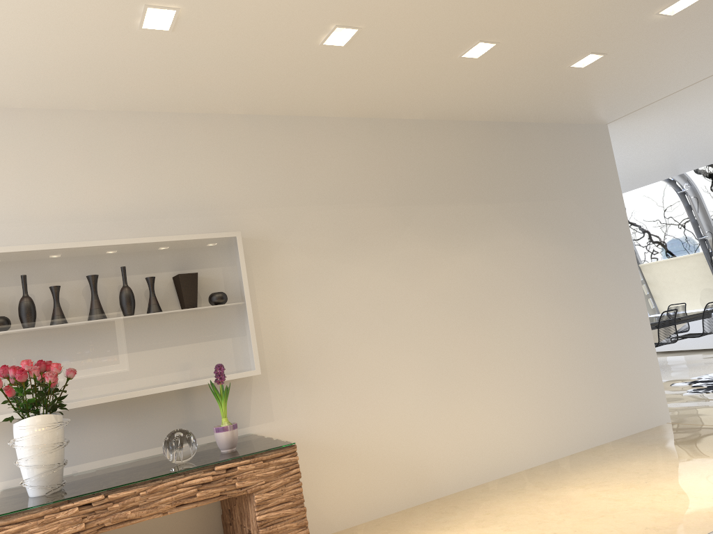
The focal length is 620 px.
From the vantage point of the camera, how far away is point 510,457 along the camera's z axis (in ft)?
15.9

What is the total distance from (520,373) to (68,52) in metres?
3.90

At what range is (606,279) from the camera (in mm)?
5683

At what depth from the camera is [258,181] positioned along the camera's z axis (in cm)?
427

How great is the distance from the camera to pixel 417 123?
499 cm

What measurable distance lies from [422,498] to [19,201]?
10.7ft

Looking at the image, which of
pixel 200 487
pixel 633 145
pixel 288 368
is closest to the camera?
pixel 200 487

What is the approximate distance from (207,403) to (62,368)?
2.89ft

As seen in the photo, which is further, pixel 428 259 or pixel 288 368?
pixel 428 259

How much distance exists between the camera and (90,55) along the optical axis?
3.19 meters

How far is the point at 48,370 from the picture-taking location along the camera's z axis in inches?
122

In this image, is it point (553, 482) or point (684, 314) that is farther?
point (684, 314)

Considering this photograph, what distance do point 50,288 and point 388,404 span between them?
2345mm

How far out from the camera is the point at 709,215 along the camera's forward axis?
10604 mm

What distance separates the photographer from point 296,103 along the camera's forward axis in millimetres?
4263

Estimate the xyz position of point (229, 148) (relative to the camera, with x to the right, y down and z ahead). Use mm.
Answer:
(-867, -810, 4215)

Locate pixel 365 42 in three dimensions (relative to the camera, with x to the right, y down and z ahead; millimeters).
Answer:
(50, -1290, 3536)

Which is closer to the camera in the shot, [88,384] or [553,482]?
[88,384]

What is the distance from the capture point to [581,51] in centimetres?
418

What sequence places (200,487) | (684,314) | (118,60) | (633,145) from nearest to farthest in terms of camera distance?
(200,487) < (118,60) < (633,145) < (684,314)

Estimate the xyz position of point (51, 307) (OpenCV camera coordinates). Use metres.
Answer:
(-1.68, 0.22, 3.40)

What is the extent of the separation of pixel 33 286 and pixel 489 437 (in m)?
3.35

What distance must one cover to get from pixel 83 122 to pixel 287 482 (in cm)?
248
